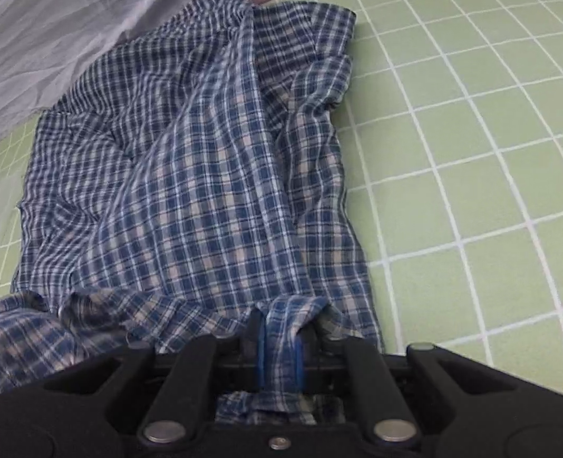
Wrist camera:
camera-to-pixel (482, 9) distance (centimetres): 24.9
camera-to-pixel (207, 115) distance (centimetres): 20.8
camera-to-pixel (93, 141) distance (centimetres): 28.7
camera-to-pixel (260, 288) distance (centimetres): 17.4
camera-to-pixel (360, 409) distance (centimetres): 6.3
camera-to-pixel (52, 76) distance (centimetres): 42.9
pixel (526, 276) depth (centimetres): 15.1
